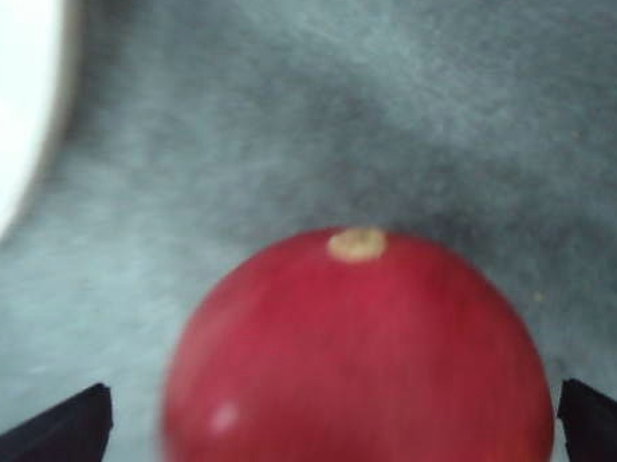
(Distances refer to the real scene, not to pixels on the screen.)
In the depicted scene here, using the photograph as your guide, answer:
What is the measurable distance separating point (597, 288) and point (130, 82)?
0.135 metres

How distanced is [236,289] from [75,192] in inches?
3.73

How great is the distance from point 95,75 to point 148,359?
0.085 m

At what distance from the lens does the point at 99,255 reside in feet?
0.618

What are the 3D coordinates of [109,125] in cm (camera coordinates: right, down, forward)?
(-5.7, -3.0, 18.0)

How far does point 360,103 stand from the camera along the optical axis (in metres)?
0.155

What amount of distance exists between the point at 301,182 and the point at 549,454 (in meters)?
0.091

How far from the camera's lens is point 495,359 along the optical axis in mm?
98

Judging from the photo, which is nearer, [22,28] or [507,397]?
[507,397]

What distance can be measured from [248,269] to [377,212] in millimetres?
51

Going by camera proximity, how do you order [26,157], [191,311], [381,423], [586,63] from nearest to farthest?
[381,423] → [586,63] → [26,157] → [191,311]

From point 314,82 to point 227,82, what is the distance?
0.081 feet

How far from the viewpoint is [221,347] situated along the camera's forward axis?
10.4 cm

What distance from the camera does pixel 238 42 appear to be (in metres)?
0.163

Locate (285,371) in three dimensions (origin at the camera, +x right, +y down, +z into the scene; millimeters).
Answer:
(-4, 22, 96)

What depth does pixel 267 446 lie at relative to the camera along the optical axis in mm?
91

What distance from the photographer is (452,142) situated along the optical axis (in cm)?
14.9

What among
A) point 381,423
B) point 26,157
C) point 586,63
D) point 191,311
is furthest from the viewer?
point 191,311

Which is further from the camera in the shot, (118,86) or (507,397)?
(118,86)

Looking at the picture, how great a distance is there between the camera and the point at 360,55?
153 mm

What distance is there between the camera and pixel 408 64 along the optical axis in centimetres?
15.0

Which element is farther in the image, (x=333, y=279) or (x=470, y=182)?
(x=470, y=182)

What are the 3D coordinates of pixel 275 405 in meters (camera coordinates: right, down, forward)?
(-0.005, 0.027, 0.093)
